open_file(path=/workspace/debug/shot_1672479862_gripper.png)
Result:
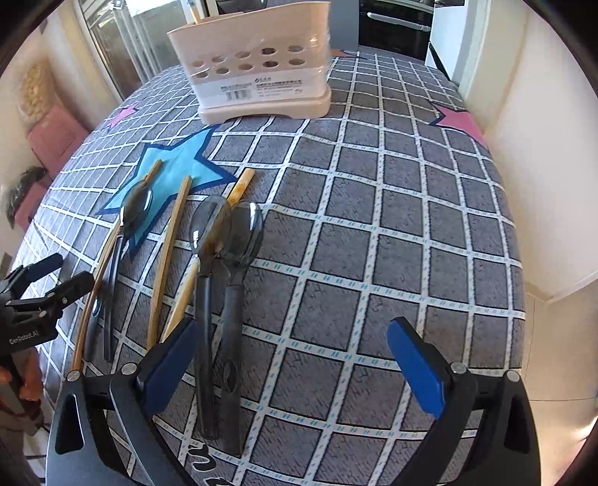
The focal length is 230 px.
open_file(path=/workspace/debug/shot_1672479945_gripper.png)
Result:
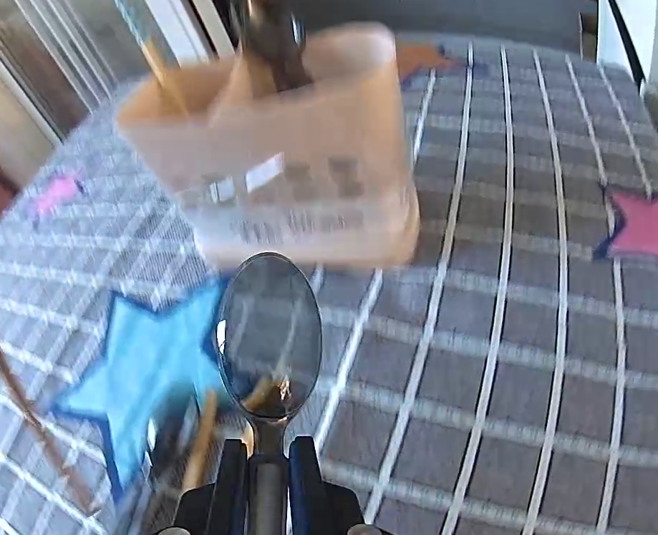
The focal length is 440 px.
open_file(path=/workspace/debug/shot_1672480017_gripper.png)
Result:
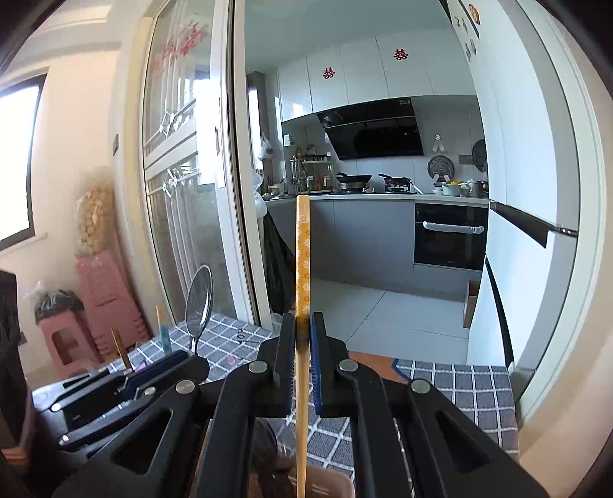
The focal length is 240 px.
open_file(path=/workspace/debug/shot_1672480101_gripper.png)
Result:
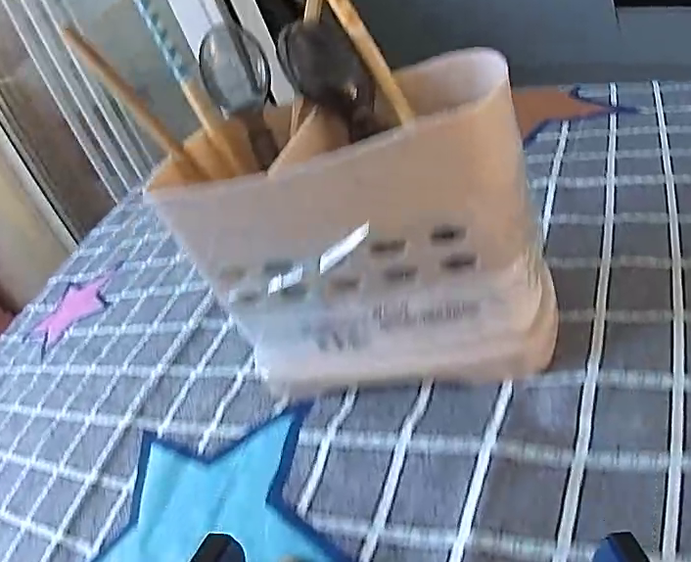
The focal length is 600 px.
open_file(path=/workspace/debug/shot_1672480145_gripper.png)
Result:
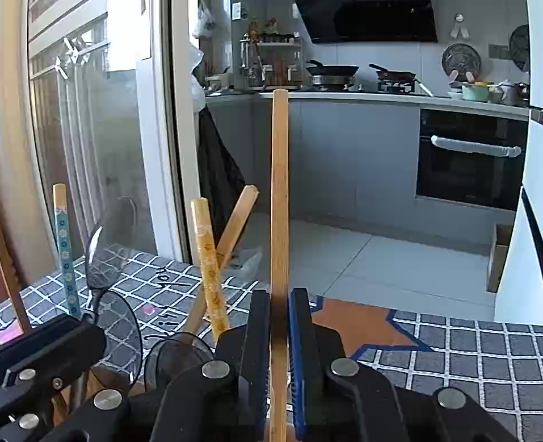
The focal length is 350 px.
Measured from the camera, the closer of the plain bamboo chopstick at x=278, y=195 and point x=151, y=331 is the plain bamboo chopstick at x=278, y=195.
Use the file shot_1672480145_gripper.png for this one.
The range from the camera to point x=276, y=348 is 4.8 inches.
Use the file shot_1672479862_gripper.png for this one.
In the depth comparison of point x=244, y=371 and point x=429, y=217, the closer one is point x=244, y=371.
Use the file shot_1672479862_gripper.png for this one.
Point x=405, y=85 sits 9.9 inches from the camera.
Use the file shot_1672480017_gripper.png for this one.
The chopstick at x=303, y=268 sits 4.9 inches from the camera.
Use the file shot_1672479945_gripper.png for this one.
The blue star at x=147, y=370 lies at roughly 10.6 inches from the camera.
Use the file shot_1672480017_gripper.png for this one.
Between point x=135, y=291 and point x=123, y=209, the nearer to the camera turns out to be point x=123, y=209.
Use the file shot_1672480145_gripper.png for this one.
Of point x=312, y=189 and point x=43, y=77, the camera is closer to point x=43, y=77.
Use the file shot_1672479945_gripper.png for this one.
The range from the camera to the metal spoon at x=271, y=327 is 5.0 inches.
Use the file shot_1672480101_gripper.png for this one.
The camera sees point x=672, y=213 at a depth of 12.4 inches.
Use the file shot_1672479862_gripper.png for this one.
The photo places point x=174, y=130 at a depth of 9.2 inches.
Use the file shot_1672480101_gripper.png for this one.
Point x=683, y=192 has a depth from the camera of 12.9 inches.
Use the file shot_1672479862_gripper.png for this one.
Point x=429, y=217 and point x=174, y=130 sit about 11.8 inches from each other.
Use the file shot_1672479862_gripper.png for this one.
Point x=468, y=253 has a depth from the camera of 5.3 inches.
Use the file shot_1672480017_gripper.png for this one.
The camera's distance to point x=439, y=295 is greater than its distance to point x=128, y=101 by 34.6 inches.
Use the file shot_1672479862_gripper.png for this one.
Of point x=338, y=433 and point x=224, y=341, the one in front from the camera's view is point x=338, y=433.
